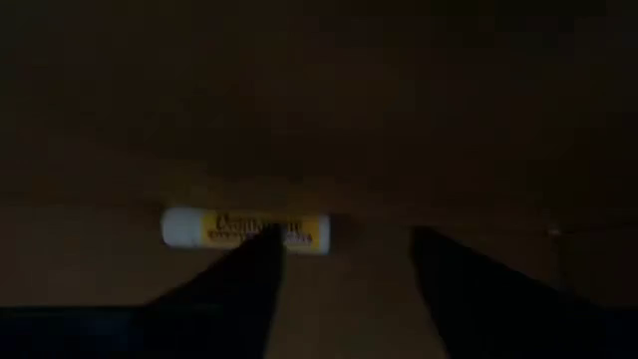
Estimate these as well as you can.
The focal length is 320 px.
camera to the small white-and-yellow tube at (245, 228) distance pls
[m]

It's roughly 0.147 metres from the lens.

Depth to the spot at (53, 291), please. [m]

Roughly 0.148 metres from the viewpoint.

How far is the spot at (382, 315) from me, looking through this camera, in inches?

Its depth is about 6.1 inches.

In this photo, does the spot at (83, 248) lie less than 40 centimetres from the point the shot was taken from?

Yes

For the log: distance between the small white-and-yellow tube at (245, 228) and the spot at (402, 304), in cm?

Around 8.3 centimetres.

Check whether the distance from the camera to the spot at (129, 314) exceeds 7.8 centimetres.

No

